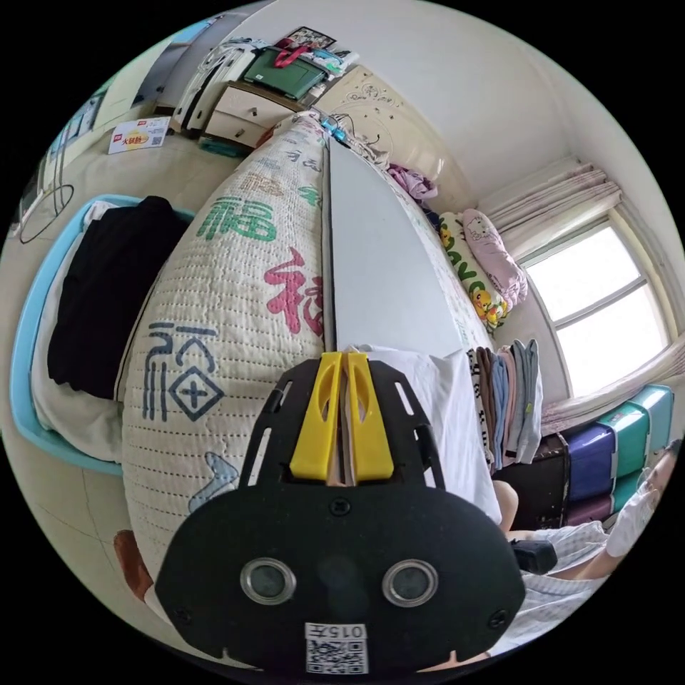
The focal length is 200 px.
- Which one's further back, the surface at (445, 419) or the surface at (253, 405)?
= surface at (445, 419)
- What's the straight distance from the surface at (511, 306) over to the surface at (445, 419), in cm? Round it. Leave out the unit.
= 171
- how far is it the surface at (461, 297) to the surface at (335, 239)
Measure in cm. Round it. Leave out the unit.
= 91
- What is the direct line distance between the surface at (487, 315) and the surface at (372, 185), in cm? Round it. Leave out the unit.
= 127
- Depth check: which is nearer the camera, the surface at (487, 315) or the surface at (335, 239)?
= surface at (335, 239)
